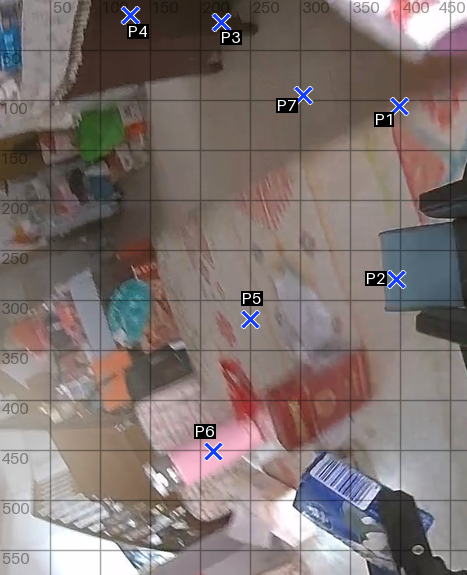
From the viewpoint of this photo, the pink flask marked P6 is 60.7 centimeters away.
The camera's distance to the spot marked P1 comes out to 22.1 centimeters.
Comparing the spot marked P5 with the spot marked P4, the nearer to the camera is the spot marked P5.
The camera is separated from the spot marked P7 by 135.9 centimeters.
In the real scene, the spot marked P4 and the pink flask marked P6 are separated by 136.8 centimeters, point to point.
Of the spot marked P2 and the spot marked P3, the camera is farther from the spot marked P3.
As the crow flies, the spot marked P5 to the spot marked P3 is 136.8 centimeters.
